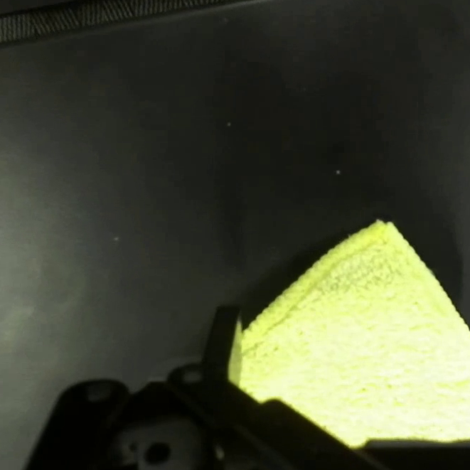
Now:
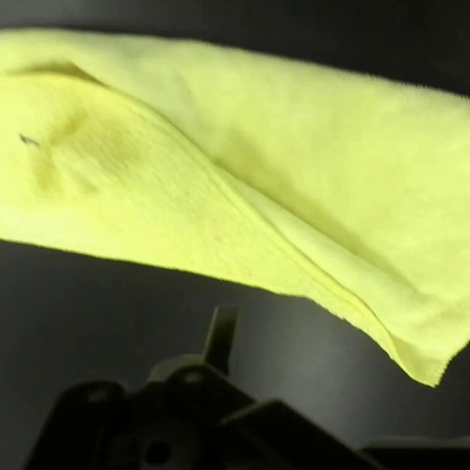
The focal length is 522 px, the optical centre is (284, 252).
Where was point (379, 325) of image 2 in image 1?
out of view
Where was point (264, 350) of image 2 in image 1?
out of view
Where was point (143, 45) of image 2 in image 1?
out of view
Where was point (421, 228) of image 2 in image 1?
out of view
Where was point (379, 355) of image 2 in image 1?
out of view
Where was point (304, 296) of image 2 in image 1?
out of view
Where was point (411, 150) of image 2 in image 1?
out of view
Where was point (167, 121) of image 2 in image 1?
out of view
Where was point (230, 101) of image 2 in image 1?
out of view
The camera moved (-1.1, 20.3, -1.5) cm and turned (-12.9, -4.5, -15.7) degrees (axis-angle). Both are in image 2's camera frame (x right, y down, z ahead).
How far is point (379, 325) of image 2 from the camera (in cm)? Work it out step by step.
Same point in image 1: out of view, so can't triangulate
Depth by eye ≈ 31.5 cm
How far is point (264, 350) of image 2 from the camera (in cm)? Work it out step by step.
Same point in image 1: out of view, so can't triangulate
Depth by eye ≈ 36.2 cm
